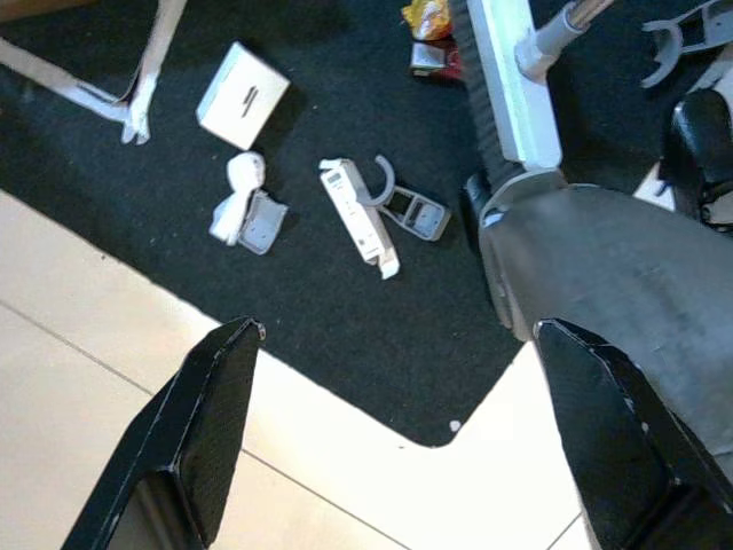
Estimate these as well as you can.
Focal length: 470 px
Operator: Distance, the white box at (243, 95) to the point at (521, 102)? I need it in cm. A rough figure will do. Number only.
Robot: 32
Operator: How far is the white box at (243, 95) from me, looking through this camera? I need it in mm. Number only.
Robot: 549
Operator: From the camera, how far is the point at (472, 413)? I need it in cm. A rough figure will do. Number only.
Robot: 69
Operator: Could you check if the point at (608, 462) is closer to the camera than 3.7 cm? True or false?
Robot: false
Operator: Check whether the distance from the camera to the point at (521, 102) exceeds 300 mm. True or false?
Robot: true
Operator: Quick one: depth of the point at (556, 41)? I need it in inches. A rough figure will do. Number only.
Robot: 16
